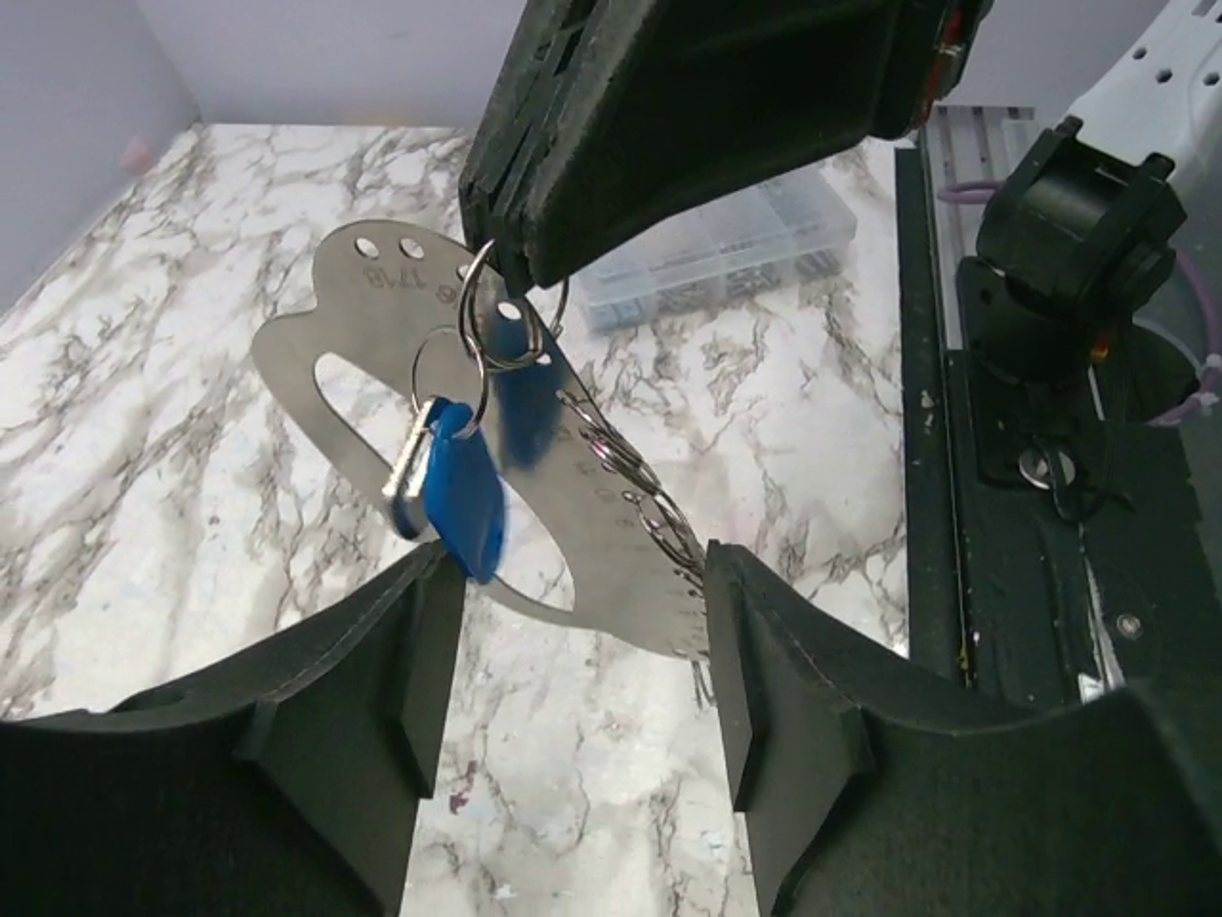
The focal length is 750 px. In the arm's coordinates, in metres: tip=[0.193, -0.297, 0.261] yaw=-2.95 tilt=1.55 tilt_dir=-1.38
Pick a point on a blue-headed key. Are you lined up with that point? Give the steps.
Blue-headed key: at (443, 486)
Going straight down, the gripper lands at: (666, 845)
Gap right in the picture ≈ -0.016 m
Gap up in the picture ≈ -0.008 m, ignoring height (the point only appears above the landing spot because of the viewpoint)
Picture right, in the arm's axes = (cos(yaw), sin(yaw)) = (cos(-2.95), sin(-2.95)) = (-0.982, -0.190)
Picture up, in the arm's axes = (-sin(yaw), cos(yaw)) = (0.190, -0.982)
Move = gap right · picture right + gap up · picture up = -0.016 · (-0.982, -0.190) + (-0.008) · (0.190, -0.982) = (0.014, 0.011) m
New position = tip + move = (0.193, -0.297) + (0.014, 0.011) = (0.207, -0.286) m
Length of the move = √(0.014² + 0.011²) = 0.018 m
Lined up (within 0.02 m)? 0.018 < 0.02, so yes
